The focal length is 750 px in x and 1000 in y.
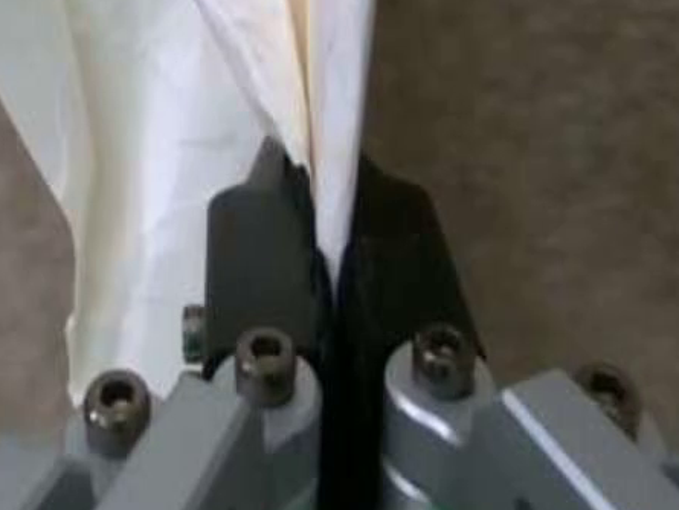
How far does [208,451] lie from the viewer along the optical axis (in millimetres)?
76

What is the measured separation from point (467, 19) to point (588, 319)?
0.145ft

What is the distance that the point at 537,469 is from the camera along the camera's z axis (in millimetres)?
80

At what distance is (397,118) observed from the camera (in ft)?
0.472

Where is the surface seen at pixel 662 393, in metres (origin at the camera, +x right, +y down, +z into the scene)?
(0.052, 0.016, 0.130)

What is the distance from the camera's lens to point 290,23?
4.97 inches

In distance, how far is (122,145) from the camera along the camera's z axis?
160 mm

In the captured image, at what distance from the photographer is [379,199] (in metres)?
0.122

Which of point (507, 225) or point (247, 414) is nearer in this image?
point (247, 414)

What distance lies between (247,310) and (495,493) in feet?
0.117

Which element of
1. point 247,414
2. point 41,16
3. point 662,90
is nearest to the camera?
point 247,414

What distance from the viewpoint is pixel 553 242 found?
13.4cm

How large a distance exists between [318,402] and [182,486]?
0.024 m

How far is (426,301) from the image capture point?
0.106 m

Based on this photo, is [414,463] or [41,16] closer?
[414,463]

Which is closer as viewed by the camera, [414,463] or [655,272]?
[414,463]

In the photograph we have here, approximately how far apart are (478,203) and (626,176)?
25 mm

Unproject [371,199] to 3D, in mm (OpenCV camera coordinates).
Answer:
(5, -7, 122)

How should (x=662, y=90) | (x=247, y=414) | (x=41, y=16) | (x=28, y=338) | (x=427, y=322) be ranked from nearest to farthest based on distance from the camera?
1. (x=247, y=414)
2. (x=427, y=322)
3. (x=662, y=90)
4. (x=41, y=16)
5. (x=28, y=338)

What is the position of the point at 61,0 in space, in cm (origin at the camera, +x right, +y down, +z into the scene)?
(-6.3, -4.3, 15.9)

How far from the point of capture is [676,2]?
0.400 feet
